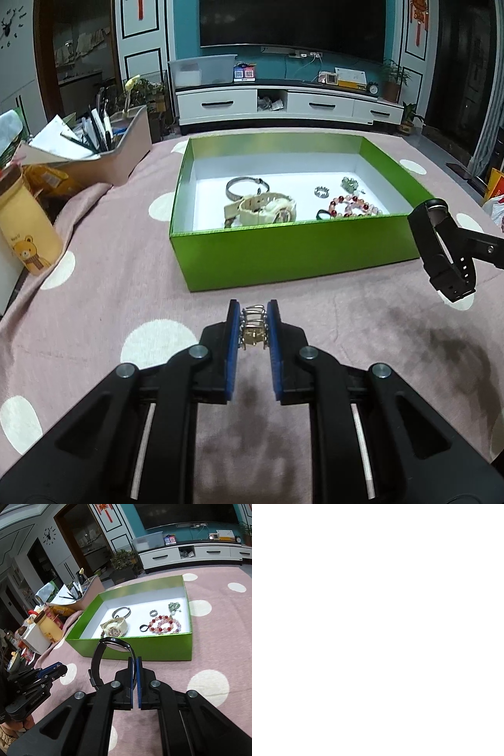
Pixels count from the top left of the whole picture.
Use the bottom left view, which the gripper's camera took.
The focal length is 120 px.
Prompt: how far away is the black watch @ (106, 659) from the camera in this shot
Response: 272 mm

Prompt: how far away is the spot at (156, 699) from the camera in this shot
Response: 68 mm

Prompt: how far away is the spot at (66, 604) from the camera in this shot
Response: 470 mm

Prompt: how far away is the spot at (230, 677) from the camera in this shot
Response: 125 mm

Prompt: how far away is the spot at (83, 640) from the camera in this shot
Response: 235 mm

